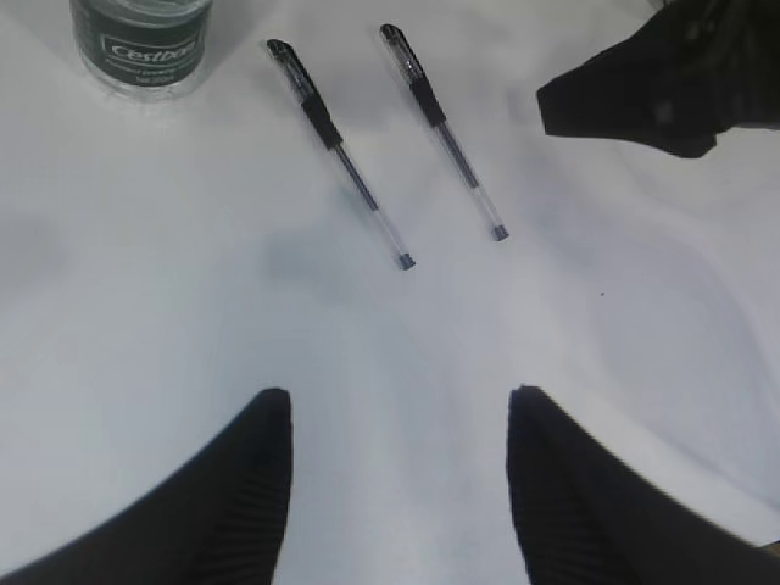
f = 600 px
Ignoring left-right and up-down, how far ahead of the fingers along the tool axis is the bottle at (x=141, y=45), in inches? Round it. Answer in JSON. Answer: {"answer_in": 7}
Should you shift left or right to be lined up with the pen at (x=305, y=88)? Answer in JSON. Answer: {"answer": "left"}
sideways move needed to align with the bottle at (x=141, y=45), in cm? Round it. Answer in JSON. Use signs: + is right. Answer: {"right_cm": -11}
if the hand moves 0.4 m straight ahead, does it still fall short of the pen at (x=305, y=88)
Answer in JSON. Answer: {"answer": false}
